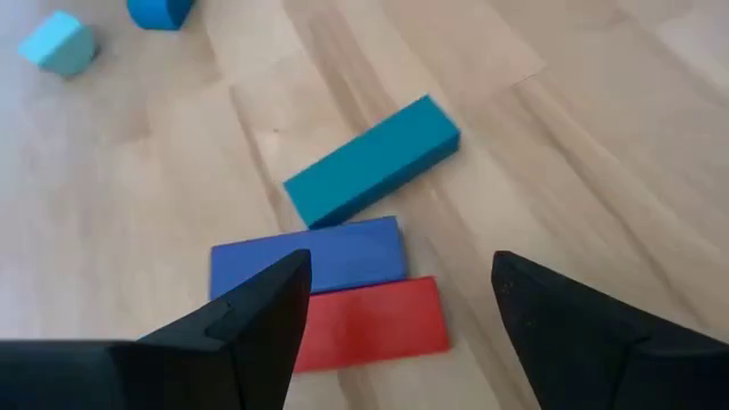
Q1. Along the line the hand is pointing, how far ahead of the fingertips does the blue block at [383, 158] lie?
a. 2.3 cm
b. 4.7 cm
A1. b.

Q2. Say how far the tool tip is from the red bar.
a. 4.5 cm
b. 2.4 cm
c. 16.0 cm
d. 8.5 cm
A2. b.

Q3. I'm trying to aim at the light blue cube at [59, 47] — tell me the sideways and up/down shift.
a. 19.0 cm left, 7.1 cm down
b. 19.0 cm right, 7.1 cm up
c. 19.0 cm left, 7.1 cm up
d. 19.0 cm right, 7.1 cm down
A3. c.

Q4. How much do I need to move up or down, in my own frame, to center the gripper on the blue block at [383, 158]?
a. 2.4 cm up
b. 2.4 cm down
A4. a.

Q5. What's the left-right separation from the fingertips to the blue block at [383, 158]?
A5. 0.4 cm left.

Q6. How far is the light blue cube at [59, 47] from where the picture was taken?
a. 21.3 cm
b. 10.6 cm
A6. a.

